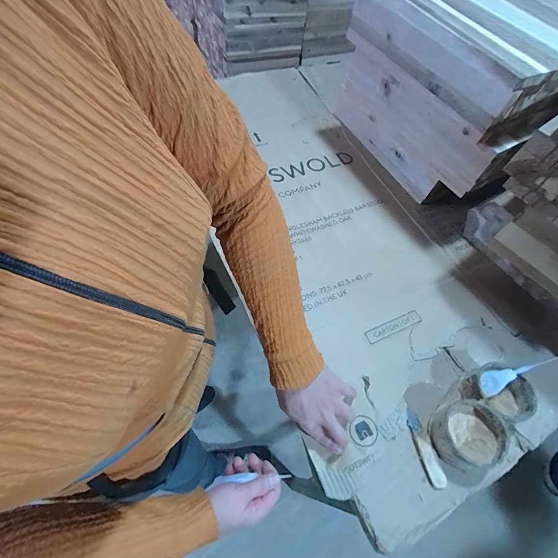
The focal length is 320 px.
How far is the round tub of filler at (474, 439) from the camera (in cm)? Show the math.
Edge pixels: (429, 436), (509, 436)
True span: about 11.0 cm
Span in the image = 509 - 429 = 80 px
Depth = focal length * true span / span in the image = 320 * 11.0 / 80 = 44.0 cm
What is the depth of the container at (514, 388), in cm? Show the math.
Edge pixels: (467, 374), (536, 410)
True span: about 11.5 cm
Span in the image = sqrt((536 - 467)^2 + (410 - 374)^2) = 78 px
Depth = focal length * true span / span in the image = 320 * 11.5 / 78 = 47.2 cm
